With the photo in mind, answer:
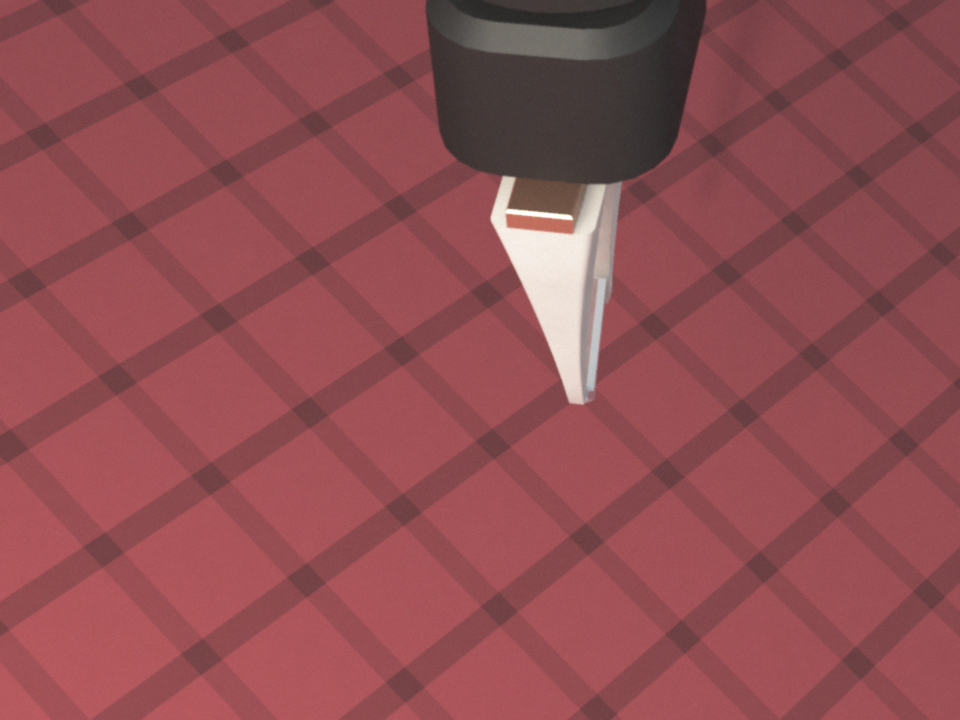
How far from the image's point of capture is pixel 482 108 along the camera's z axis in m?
0.511

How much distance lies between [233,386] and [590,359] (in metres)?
0.147

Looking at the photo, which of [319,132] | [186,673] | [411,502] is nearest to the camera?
[186,673]

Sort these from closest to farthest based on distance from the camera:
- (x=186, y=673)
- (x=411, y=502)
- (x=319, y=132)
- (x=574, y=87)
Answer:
1. (x=574, y=87)
2. (x=186, y=673)
3. (x=411, y=502)
4. (x=319, y=132)

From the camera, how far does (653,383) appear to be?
0.784 metres

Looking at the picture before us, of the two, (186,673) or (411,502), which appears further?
(411,502)

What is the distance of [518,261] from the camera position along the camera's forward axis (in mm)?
543

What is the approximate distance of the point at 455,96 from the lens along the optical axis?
51.3cm

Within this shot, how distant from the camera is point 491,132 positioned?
0.515 m

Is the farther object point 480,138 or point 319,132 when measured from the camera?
point 319,132

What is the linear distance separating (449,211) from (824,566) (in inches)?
7.03

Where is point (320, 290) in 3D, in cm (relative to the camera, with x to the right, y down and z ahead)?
(-5.3, -2.3, 75.9)

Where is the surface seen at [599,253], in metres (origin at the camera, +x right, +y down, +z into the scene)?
(0.033, -0.029, 0.623)

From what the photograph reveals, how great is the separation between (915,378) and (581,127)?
0.352m

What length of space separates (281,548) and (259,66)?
0.651 ft

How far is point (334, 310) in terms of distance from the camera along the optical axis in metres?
0.756

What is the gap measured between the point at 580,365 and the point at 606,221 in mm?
46

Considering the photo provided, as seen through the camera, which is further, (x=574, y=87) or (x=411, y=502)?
(x=411, y=502)

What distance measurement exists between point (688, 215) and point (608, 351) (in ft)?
0.259

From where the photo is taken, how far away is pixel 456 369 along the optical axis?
0.758 meters

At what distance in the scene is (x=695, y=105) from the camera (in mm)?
873

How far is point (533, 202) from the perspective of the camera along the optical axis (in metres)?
0.525

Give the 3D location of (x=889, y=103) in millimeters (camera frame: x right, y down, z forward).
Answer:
(164, -103, 912)
